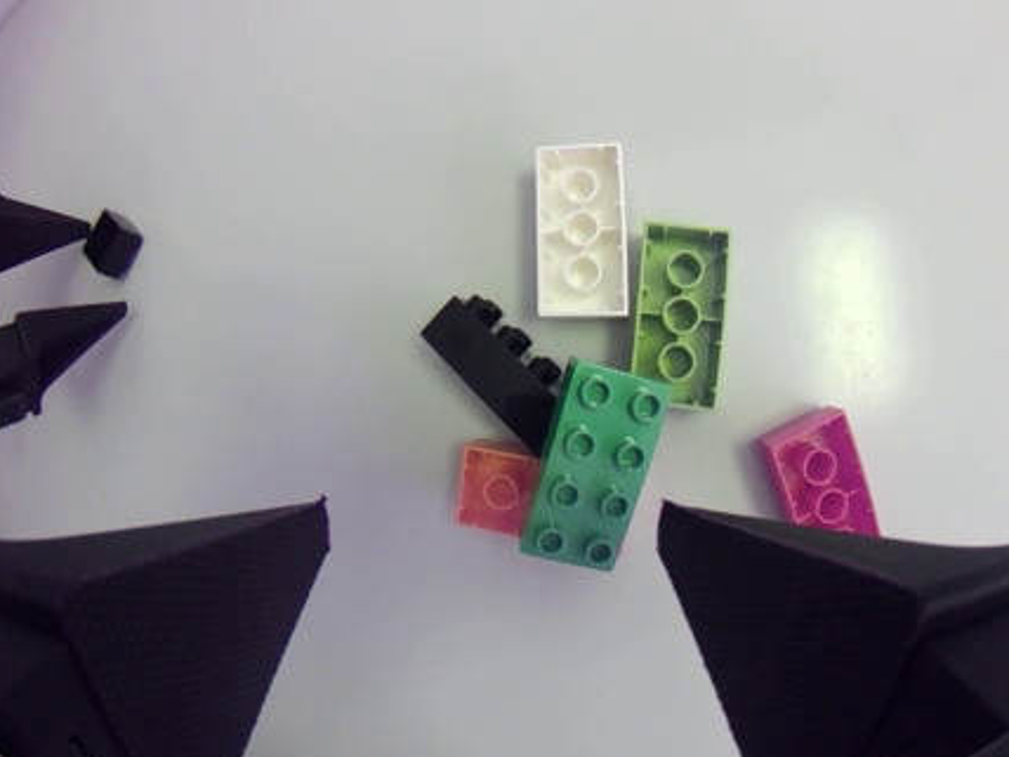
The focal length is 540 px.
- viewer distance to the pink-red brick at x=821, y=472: 6.4 in
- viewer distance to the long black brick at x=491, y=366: 7.1 in
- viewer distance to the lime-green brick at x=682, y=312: 7.1 in
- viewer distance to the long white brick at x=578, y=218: 7.2 in
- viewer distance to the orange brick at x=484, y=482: 7.7 in
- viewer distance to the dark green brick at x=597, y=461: 6.2 in
